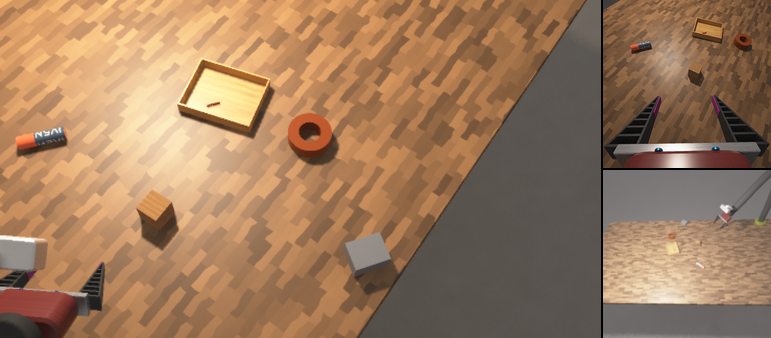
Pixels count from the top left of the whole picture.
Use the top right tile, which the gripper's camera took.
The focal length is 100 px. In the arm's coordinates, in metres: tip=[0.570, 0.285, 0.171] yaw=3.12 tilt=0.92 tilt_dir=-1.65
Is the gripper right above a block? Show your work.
Block: at (695, 70)
Spot straight below the gripper: (682, 114)
Error right in the picture ≈ 0.035 m
Error up in the picture ≈ 0.121 m
Picture right, in the arm's axes = (cos(yaw), sin(yaw)) = (cos(3.12), sin(3.12)) = (-1.000, 0.022)
Picture up, in the arm's axes = (-sin(yaw), cos(yaw)) = (-0.022, -1.000)
Move = error right · picture right + error up · picture up = 0.035 · (-1.000, 0.022) + 0.121 · (-0.022, -1.000) = (-0.038, -0.120) m
New position = tip + move = (0.570, 0.285) + (-0.038, -0.120) = (0.532, 0.165) m
Distance to move = √((-0.038)² + (-0.120)²) = 0.126 m
Lined up (within 0.02 m)? 0.126 ≥ 0.02, so no
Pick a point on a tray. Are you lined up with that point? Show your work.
Tray: at (708, 28)
Spot straight below the gripper: (682, 114)
Error right in the picture ≈ 0.108 m
Error up in the picture ≈ 0.340 m
Picture right, in the arm's axes = (cos(yaw), sin(yaw)) = (cos(3.12), sin(3.12)) = (-1.000, 0.022)
Picture up, in the arm's axes = (-sin(yaw), cos(yaw)) = (-0.022, -1.000)
Move = error right · picture right + error up · picture up = 0.108 · (-1.000, 0.022) + 0.340 · (-0.022, -1.000) = (-0.115, -0.338) m
New position = tip + move = (0.570, 0.285) + (-0.115, -0.338) = (0.455, -0.053) m
Distance to move = √((-0.115)² + (-0.338)²) = 0.357 m
Lined up (within 0.02 m)? 0.357 ≥ 0.02, so no
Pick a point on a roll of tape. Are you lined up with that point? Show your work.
Roll of tape: at (743, 39)
Spot straight below the gripper: (682, 114)
Error right in the picture ≈ 0.240 m
Error up in the picture ≈ 0.285 m
Picture right, in the arm's axes = (cos(yaw), sin(yaw)) = (cos(3.12), sin(3.12)) = (-1.000, 0.022)
Picture up, in the arm's axes = (-sin(yaw), cos(yaw)) = (-0.022, -1.000)
Move = error right · picture right + error up · picture up = 0.240 · (-1.000, 0.022) + 0.285 · (-0.022, -1.000) = (-0.246, -0.280) m
New position = tip + move = (0.570, 0.285) + (-0.246, -0.280) = (0.324, 0.005) m
Distance to move = √((-0.246)² + (-0.280)²) = 0.373 m
Lined up (within 0.02 m)? 0.373 ≥ 0.02, so no
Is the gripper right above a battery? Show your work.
Battery: at (641, 46)
Spot straight below the gripper: (682, 114)
Error right in the picture ≈ -0.141 m
Error up in the picture ≈ 0.218 m
Picture right, in the arm's axes = (cos(yaw), sin(yaw)) = (cos(3.12), sin(3.12)) = (-1.000, 0.022)
Picture up, in the arm's axes = (-sin(yaw), cos(yaw)) = (-0.022, -1.000)
Move = error right · picture right + error up · picture up = -0.141 · (-1.000, 0.022) + 0.218 · (-0.022, -1.000) = (0.136, -0.221) m
New position = tip + move = (0.570, 0.285) + (0.136, -0.221) = (0.706, 0.064) m
Distance to move = √(0.136² + (-0.221)²) = 0.259 m
Lined up (within 0.02 m)? 0.259 ≥ 0.02, so no
